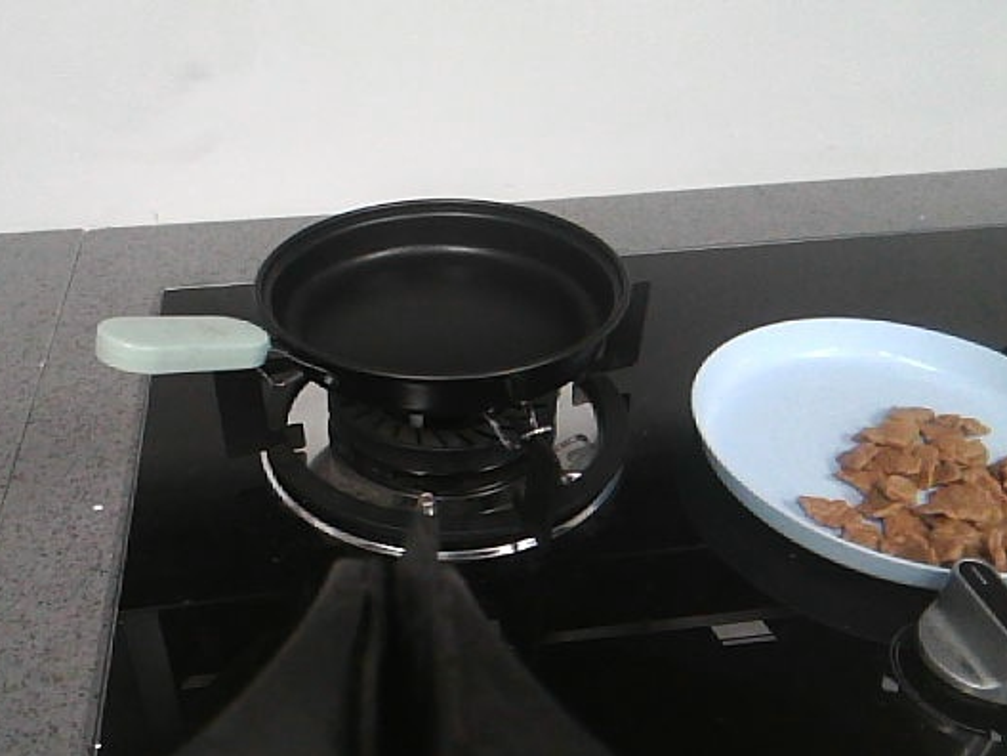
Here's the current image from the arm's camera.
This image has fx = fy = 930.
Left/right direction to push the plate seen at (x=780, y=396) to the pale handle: left.
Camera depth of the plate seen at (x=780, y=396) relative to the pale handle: farther.
